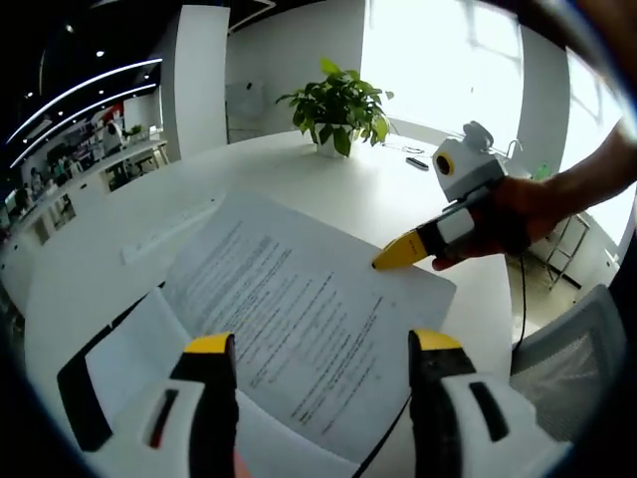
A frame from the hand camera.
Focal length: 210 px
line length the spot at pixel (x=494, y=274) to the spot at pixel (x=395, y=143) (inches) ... 43
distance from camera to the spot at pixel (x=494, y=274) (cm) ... 27
